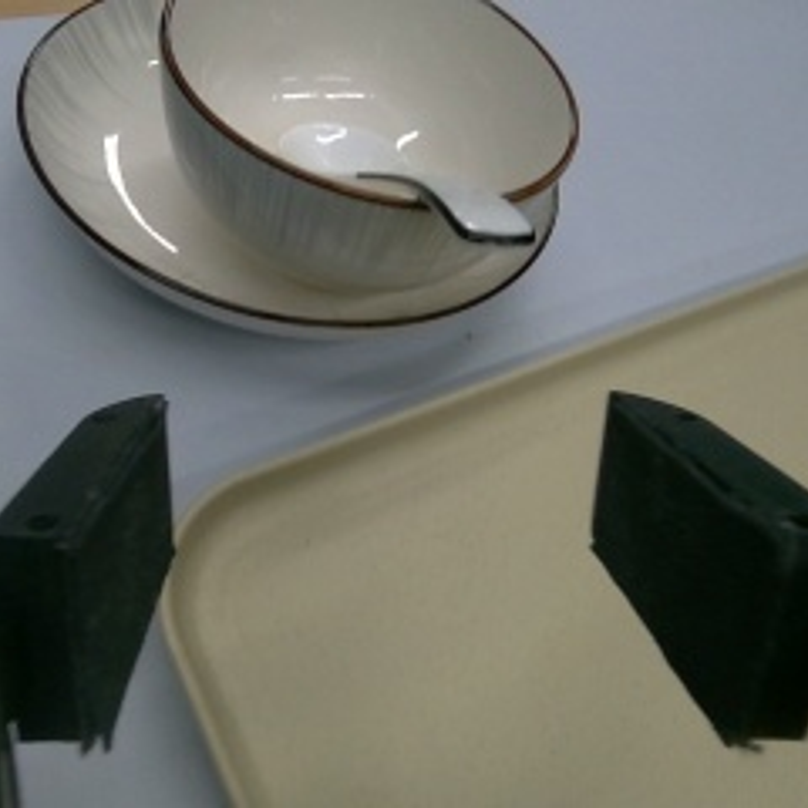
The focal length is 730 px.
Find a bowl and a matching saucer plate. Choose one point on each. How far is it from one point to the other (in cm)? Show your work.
Bowl: pixel (321, 92), depth ≈ 23.6 cm
Matching saucer plate: pixel (89, 92), depth ≈ 25.0 cm
Difference in the image plane ≈ 8.0 cm
Depth difference = 25.0 − 23.6 = 1.4 cm
Distance = √(difference in the image plane² + depth difference²) = √(8.0² + 1.4²) = 8.1 cm
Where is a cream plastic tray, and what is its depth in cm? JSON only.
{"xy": [422, 664], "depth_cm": 17.6}
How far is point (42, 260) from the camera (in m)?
0.229
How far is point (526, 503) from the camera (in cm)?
20.8
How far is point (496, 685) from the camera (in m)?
0.177
